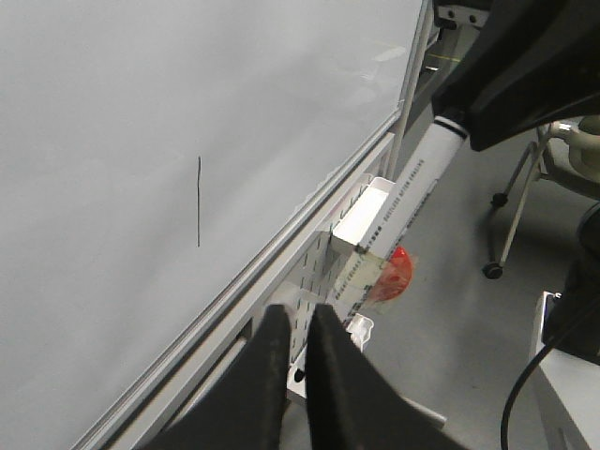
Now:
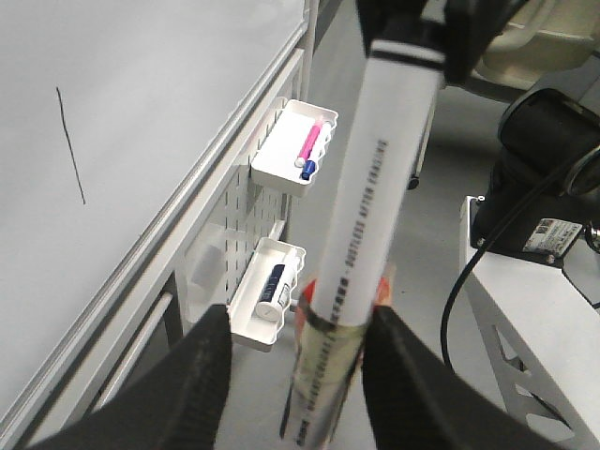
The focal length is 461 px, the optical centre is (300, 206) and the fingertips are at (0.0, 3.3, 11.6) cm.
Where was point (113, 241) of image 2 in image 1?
[211, 282]
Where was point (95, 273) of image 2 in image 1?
[191, 307]
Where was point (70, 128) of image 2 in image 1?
[201, 188]
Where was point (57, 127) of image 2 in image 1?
[193, 186]
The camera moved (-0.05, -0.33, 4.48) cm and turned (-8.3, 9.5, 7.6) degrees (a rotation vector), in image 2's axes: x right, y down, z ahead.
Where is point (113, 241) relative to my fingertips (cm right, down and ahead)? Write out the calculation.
Same point in image 1: (211, 282)
Lens distortion: small
Without the rotation = (211, 282) rotated by (8.3, -9.5, -7.6) degrees = (137, 233)
Parallax in x = 137 - 113 = 24 px
Pixels from centre = 137 - 300 = -163 px
Depth = (focal length · move right - pixels from centre · move ahead) / parallax = (461 · (-0.05) - (-163) · 4.48) / 24 = (-23.05 - (-730.24)) / 24 = 707.19 / 24 = 29.5 cm
Right of the camera = (x - centre x) · depth / focal length = (113 - 300) · 29.5 / 461 = -12.0 cm
Down from the camera = (y - centre y) · depth / focal length = (241 - 206) · 29.5 / 461 = 2.2 cm
From the fingertips = (right, down, depth) - fingertips = (-12.0, 2.2, 29.5) - (0.0, 3.3, 11.6) = (-12.0, -1.1, 17.9) cm
Between the fingers? no
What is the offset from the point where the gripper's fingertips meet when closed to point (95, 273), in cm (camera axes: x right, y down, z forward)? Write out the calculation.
Same point in image 1: (191, 307)
Lens distortion: small
Without the rotation = (191, 307) rotated by (8.3, -9.5, -7.6) degrees = (121, 261)
Parallax in x = 121 - 95 = 26 px
Pixels from centre = 121 - 300 = -179 px
Depth = (focal length · move right - pixels from centre · move ahead) / parallax = (461 · (-0.05) - (-179) · 4.48) / 26 = (-23.05 - (-801.92)) / 26 = 778.87 / 26 = 30.0 cm
Right of the camera ≈ -13.2 cm
Down from the camera ≈ 4.3 cm
From the fingertips = (right, down, depth) - fingertips = (-13.2, 4.3, 30.0) - (0.0, 3.3, 11.6) = (-13.2, 1.0, 18.4) cm
Between the fingers? no
